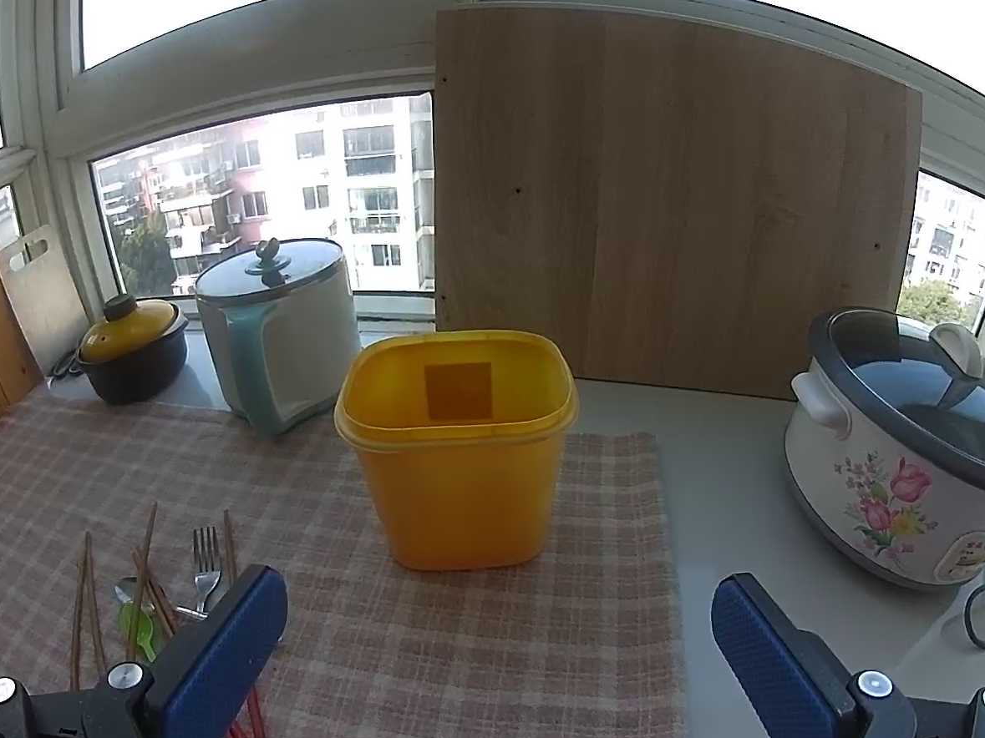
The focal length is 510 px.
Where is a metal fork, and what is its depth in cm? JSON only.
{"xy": [205, 538], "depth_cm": 38.4}
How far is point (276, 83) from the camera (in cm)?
47.8
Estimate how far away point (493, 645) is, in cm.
31.9
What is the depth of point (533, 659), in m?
0.311
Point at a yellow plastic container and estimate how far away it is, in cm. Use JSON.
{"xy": [409, 395], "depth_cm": 38.3}
